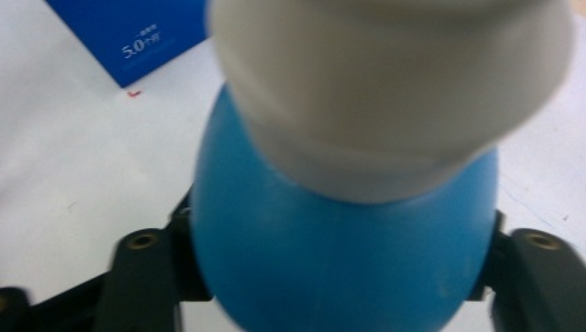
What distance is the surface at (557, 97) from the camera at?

24.3 cm

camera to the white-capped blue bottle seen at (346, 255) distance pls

5.8 cm

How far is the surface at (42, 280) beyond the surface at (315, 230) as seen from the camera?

13.8 cm

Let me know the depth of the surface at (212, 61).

26.8 cm

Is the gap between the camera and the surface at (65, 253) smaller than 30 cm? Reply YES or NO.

YES

